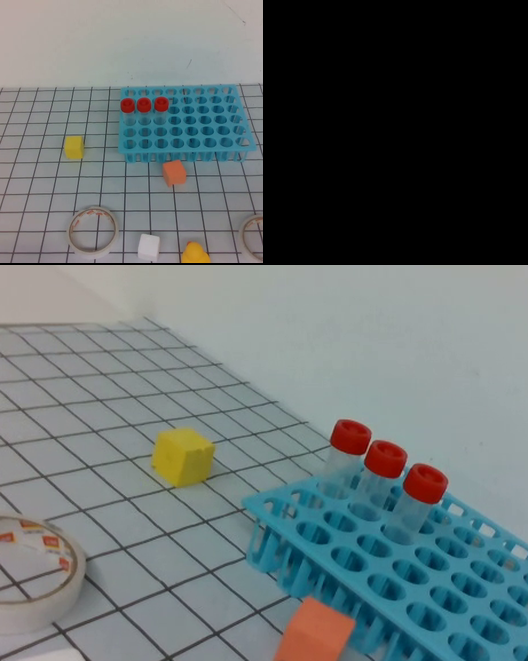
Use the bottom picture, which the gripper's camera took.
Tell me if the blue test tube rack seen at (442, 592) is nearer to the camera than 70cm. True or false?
true
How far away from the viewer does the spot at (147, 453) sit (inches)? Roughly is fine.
24in
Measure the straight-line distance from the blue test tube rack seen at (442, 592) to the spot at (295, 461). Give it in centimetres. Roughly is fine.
24cm
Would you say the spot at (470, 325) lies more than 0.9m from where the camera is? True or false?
false
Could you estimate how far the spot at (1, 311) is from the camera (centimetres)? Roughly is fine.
79cm
